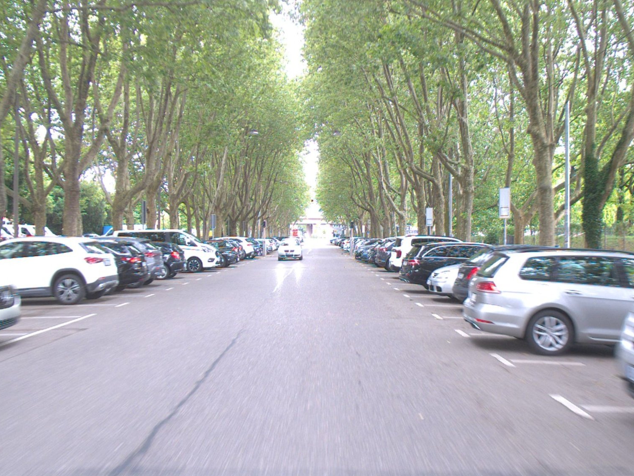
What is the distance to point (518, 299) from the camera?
30.9ft

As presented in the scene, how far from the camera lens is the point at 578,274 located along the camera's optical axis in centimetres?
943

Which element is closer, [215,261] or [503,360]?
[503,360]

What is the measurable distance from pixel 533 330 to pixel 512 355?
0.52 metres

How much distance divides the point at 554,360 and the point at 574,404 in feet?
8.36

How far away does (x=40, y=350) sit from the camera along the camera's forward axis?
963cm

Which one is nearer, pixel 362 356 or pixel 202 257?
pixel 362 356

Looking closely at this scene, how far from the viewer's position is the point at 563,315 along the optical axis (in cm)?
932

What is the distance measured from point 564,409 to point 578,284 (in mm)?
3557

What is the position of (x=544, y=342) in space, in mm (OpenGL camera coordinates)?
(3145, -1370, -9335)

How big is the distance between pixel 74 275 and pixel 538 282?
11514 millimetres

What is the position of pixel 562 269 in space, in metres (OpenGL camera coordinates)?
(3.48, -0.43, -9.54)

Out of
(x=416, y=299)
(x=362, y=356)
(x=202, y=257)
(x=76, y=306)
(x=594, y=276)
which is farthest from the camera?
(x=202, y=257)

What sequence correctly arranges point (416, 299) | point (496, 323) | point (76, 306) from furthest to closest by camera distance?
point (416, 299) → point (76, 306) → point (496, 323)

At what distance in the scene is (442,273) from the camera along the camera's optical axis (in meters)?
17.3

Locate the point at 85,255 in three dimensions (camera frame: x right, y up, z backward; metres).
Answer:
(-5.62, -0.40, -16.74)

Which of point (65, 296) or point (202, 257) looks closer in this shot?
point (65, 296)

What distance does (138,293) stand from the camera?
65.3ft

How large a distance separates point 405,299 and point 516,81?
10434mm

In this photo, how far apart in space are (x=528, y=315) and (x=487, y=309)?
553 millimetres

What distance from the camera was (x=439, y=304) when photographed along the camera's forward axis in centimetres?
1643

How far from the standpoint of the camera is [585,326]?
9.26 meters

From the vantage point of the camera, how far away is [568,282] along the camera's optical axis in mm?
9384
